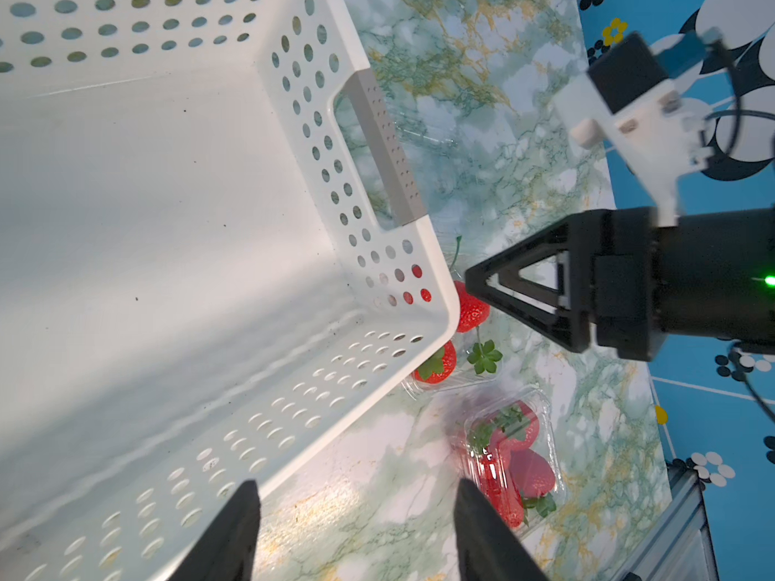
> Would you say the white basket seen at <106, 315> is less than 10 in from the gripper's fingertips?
Yes
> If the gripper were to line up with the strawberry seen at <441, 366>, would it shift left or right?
Right, as far as I can tell.
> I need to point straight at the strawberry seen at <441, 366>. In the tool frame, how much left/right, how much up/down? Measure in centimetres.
Move the gripper 7.1 cm to the right and 8.7 cm down.
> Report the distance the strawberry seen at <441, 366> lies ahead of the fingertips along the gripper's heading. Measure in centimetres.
Close to 16.6 cm.
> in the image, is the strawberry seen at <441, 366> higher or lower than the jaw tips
The strawberry seen at <441, 366> is higher in the image.
